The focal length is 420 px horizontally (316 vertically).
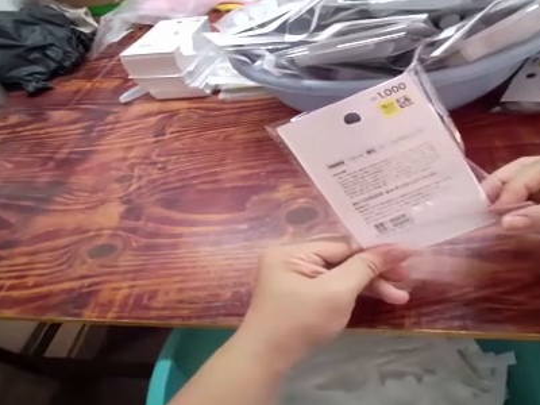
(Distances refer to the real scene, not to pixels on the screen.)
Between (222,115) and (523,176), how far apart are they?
15.51 inches

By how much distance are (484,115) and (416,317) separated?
28.8 centimetres

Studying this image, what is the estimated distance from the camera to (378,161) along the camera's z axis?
24.7cm

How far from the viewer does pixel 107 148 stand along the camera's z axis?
549mm

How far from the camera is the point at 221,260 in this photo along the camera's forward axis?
36.6 centimetres

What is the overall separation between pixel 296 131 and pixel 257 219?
0.17 m

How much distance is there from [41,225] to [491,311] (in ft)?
1.42

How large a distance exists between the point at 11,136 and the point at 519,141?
68.0 cm

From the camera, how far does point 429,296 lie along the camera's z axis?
299 mm

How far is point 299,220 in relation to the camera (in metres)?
0.38

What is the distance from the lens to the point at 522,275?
29.7 cm

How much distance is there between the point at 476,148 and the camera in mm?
397

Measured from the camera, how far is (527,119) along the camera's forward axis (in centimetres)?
40.9

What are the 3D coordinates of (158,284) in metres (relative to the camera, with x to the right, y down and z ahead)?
(-0.092, 0.090, 0.362)

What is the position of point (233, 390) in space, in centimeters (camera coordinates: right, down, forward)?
(-2.0, 13.7, 24.3)

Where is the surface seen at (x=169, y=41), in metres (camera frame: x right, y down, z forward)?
(-0.139, -0.296, 0.573)

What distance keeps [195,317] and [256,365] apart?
0.10 m

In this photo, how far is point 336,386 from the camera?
1.271 feet
